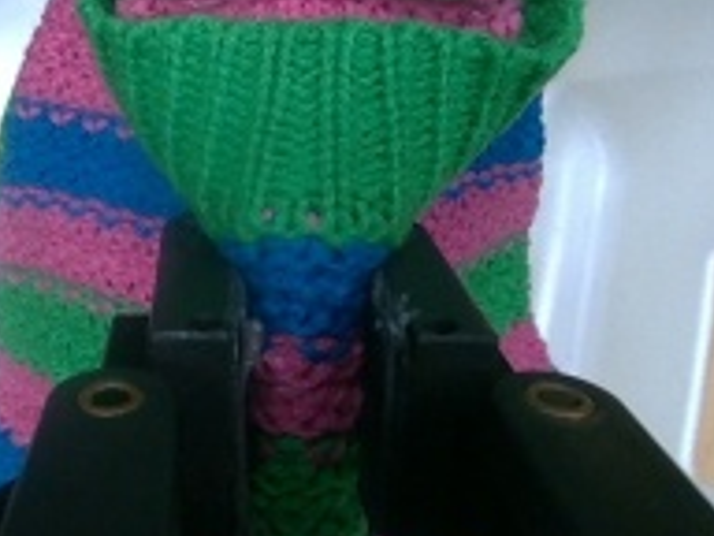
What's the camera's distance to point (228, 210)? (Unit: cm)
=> About 9.0cm.
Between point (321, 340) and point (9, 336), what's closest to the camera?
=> Point (321, 340).
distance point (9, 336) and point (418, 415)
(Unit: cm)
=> About 7.9cm.
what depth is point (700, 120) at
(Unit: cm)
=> About 27.4cm.
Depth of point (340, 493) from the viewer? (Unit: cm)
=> About 9.6cm.
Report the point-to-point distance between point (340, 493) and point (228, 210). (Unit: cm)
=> About 3.5cm.
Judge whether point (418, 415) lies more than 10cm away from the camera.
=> No.
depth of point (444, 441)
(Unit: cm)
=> About 8.2cm.
